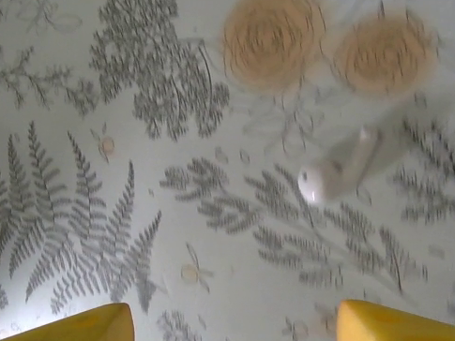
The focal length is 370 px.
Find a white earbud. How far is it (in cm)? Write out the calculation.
Pixel: (325, 180)
Opposite edges: (302, 195), (377, 145)
Size in the image = √((377 − 302)² + (195 − 145)²) = 90 px
True size ≈ 3.1 cm
Distance from the camera = focal length × true size / size in the image = 370 × 3.1 / 90 = 12.7 cm
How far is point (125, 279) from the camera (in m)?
0.178
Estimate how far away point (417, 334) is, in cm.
7.1
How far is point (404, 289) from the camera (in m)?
0.125
